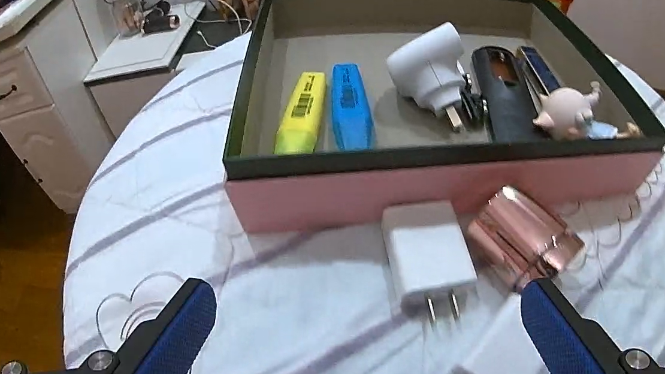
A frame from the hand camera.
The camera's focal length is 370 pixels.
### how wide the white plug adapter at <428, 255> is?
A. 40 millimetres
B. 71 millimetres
A

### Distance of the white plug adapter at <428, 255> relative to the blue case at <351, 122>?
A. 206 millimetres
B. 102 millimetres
B

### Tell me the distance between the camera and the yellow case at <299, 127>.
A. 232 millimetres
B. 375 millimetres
A

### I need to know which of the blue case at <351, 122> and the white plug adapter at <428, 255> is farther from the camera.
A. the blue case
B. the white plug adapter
A

